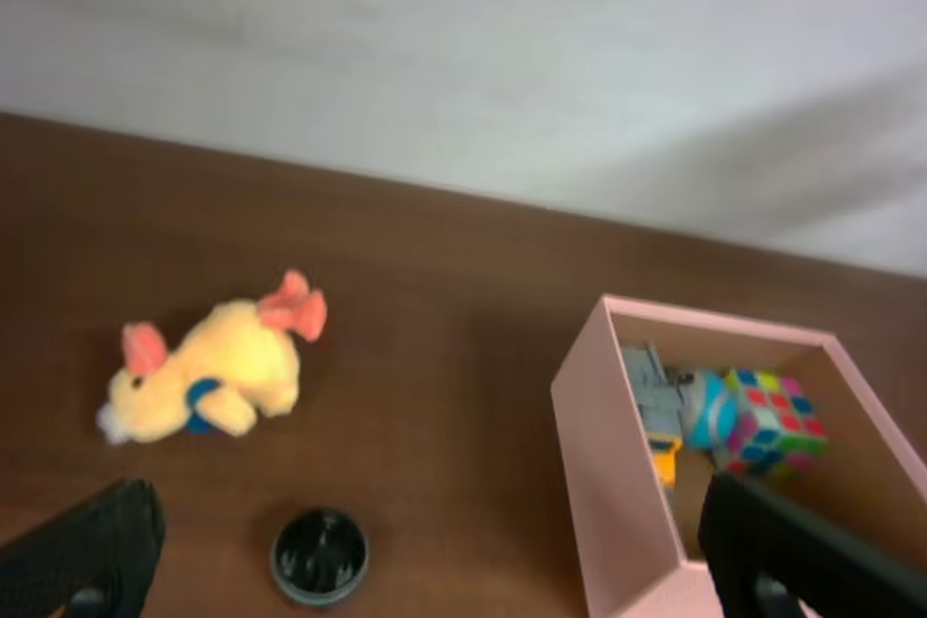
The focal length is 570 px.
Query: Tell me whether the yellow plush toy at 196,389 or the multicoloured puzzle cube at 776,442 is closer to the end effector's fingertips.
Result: Closer one's the yellow plush toy.
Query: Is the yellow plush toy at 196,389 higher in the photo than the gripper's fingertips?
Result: Yes.
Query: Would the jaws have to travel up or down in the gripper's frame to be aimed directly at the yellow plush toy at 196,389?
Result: In the gripper frame, the vertical direction toward the yellow plush toy at 196,389 is down.
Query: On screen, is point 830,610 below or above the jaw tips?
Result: Point 830,610 appears below the jaw tips in the image.
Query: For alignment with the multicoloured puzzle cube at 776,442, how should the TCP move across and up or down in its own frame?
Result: It's 24.2 cm to the right and 19.7 cm down.
